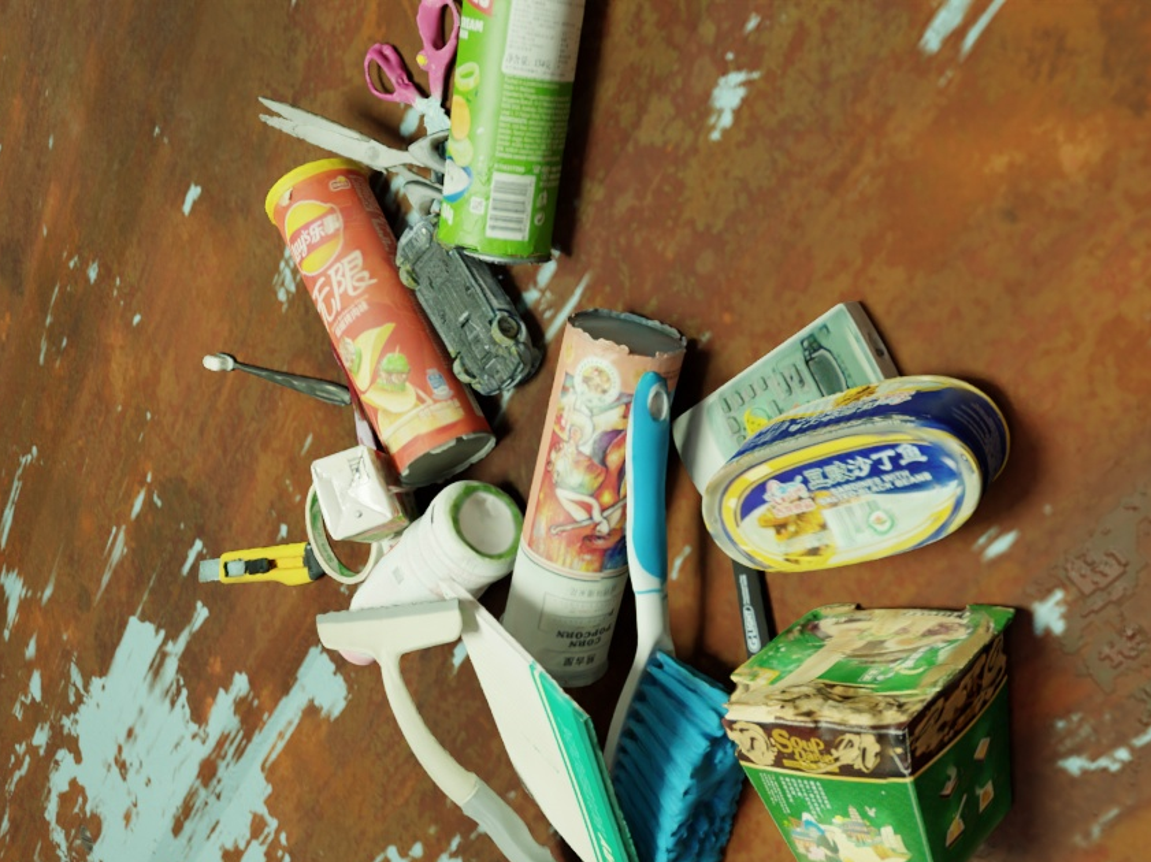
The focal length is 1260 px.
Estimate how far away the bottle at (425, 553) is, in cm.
85.7
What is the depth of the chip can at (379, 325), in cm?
82.7
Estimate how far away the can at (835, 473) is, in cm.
60.8
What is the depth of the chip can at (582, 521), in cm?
73.0
